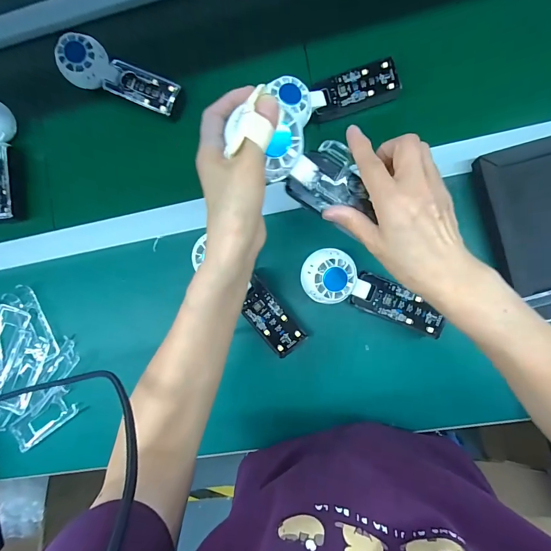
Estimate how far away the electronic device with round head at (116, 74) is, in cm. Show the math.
Endpoints: (55, 46), (172, 110)
True span ~ 17.8 cm
Span in pixels = sqrt((172 - 55)**2 + (110 - 46)**2) = 133 px
Focal length ~ 340 px
Distance from the camera = focal length * true span / span in pixels = 340 * 17.8 / 133 = 45.5 cm
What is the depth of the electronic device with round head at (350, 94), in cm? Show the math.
Endpoints: (312, 109), (399, 79)
True span ~ 11.3 cm
Span in pixels = sqrt((399 - 312)**2 + (109 - 79)**2) = 92 px
Distance from the camera = focal length * true span / span in pixels = 340 * 11.3 / 92 = 41.8 cm
